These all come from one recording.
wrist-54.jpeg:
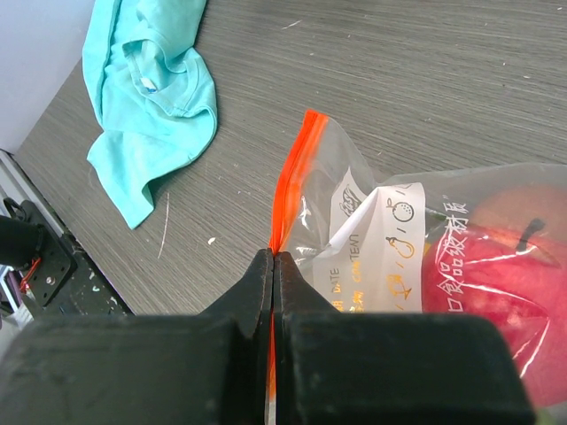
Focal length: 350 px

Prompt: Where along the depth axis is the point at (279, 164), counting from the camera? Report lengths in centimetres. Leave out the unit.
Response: 35.1

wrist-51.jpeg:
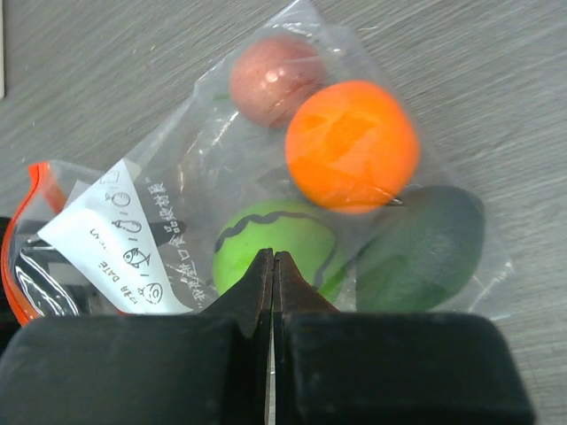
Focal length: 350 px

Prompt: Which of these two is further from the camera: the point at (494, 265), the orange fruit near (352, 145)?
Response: point at (494, 265)

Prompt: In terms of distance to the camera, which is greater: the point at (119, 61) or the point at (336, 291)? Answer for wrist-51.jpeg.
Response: point at (119, 61)

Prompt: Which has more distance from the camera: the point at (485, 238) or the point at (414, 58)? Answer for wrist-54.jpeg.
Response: point at (414, 58)

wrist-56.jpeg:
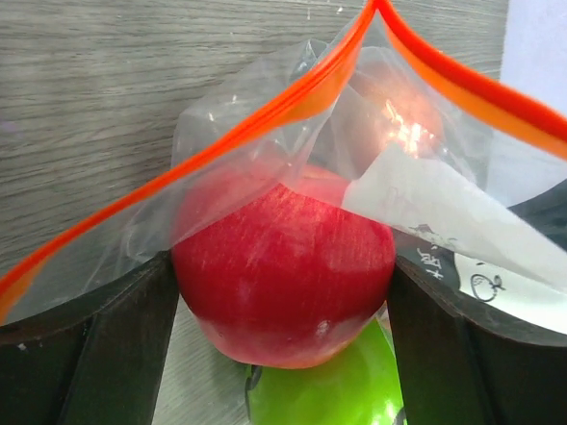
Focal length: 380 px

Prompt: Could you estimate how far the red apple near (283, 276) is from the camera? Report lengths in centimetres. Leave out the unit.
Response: 11.2

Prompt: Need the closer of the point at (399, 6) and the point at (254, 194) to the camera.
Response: point at (254, 194)

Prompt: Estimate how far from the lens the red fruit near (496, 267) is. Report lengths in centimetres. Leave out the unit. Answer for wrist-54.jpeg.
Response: 21.9

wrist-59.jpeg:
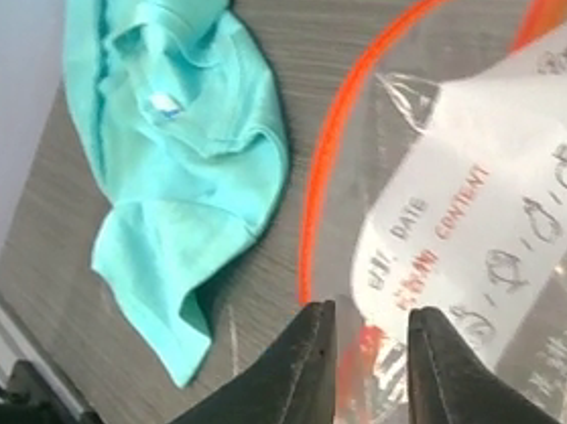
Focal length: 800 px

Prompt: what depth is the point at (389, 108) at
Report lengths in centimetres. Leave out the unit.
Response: 23.0

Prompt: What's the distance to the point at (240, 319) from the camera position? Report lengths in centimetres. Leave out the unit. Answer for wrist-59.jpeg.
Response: 48.3

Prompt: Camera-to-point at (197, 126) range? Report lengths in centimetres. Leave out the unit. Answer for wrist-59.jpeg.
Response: 54.3

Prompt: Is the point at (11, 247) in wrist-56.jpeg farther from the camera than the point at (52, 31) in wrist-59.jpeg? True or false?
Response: false

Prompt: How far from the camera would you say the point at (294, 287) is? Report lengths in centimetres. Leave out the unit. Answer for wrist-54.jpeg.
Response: 10.0

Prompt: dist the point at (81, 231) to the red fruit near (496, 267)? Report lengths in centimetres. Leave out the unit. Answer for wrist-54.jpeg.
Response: 47.0

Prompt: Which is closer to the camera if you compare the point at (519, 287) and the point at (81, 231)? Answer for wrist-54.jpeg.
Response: point at (519, 287)

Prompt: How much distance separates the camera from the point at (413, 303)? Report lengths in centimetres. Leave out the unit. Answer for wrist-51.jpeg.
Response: 19.1

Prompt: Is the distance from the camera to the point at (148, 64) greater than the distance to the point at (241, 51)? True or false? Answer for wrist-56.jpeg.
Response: false

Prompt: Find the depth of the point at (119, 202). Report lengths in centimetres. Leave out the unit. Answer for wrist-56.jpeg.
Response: 13.6

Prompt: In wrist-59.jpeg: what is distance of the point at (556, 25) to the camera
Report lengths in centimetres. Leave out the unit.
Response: 23.3

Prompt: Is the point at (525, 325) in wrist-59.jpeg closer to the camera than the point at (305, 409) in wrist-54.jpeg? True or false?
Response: false

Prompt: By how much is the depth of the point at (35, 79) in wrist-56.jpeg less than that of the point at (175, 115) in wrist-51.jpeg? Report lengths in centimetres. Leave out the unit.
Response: 18.8

